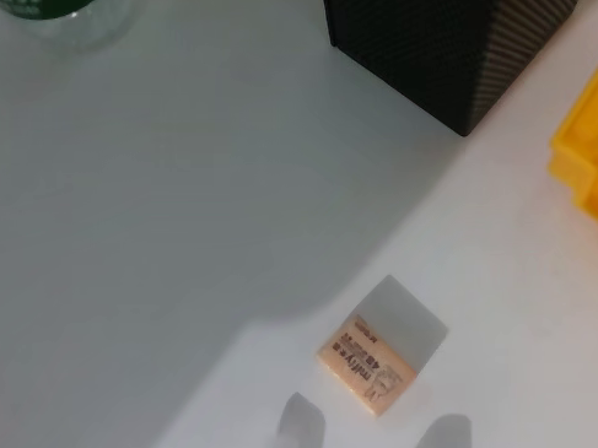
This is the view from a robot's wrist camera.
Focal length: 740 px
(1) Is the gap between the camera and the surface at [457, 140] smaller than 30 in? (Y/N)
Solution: Y
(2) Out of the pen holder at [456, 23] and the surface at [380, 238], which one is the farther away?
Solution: I think the surface at [380, 238].
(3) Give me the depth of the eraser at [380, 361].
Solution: About 10.3 in from the camera.
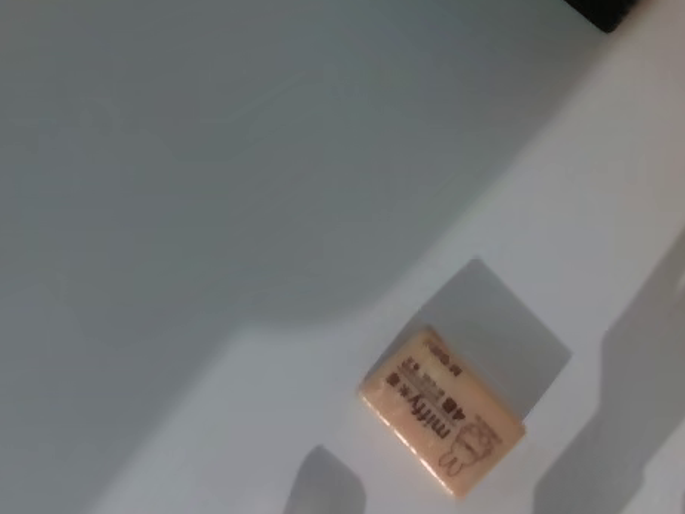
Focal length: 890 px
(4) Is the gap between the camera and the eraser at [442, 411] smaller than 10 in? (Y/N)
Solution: Y
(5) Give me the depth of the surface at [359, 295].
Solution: About 8.2 in from the camera.
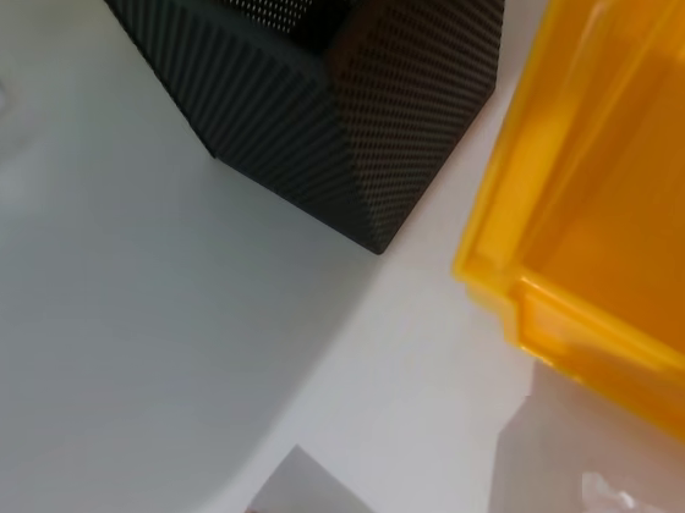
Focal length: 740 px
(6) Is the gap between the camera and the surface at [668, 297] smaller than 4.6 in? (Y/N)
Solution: N
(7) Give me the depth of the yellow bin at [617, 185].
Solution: About 9.0 in from the camera.
